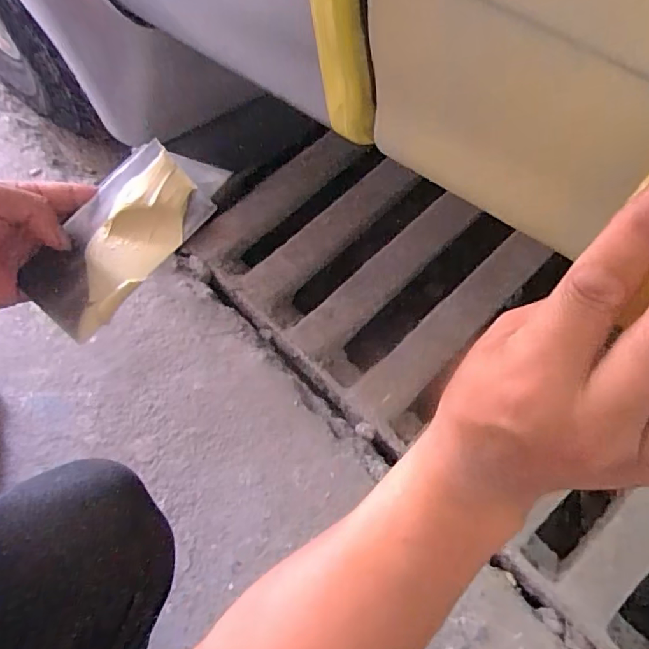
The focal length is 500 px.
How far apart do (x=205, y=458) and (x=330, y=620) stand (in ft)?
1.45

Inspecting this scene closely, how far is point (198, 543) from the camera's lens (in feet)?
2.00

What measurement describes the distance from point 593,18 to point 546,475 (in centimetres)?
16.1

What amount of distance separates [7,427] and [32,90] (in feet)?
1.78

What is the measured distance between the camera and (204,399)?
26.98 inches

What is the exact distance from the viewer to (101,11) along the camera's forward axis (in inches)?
19.17

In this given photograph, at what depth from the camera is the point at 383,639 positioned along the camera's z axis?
0.746 feet

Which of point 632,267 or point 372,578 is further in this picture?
point 372,578

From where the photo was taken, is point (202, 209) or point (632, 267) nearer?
point (632, 267)

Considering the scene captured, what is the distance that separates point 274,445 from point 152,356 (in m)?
0.22

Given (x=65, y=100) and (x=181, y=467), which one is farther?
(x=65, y=100)

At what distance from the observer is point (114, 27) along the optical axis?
0.50 m

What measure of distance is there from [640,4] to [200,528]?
2.075 feet

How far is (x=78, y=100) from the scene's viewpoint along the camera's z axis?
0.70 meters

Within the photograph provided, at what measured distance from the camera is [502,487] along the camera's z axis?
0.716 ft

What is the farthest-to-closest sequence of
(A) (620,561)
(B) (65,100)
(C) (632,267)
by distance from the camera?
(B) (65,100) > (A) (620,561) > (C) (632,267)

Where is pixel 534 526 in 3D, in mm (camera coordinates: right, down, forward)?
(275, 265, 650)

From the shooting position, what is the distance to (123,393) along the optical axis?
2.258 ft

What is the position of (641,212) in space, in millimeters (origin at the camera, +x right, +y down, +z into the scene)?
(99, -35, 157)

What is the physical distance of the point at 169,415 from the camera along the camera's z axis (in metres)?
0.68

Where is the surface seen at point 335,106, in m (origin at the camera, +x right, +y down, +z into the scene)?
(0.007, -0.138, 0.320)

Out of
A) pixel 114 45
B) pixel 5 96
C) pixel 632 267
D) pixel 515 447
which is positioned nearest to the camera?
pixel 632 267

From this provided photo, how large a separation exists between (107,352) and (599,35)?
69.4cm
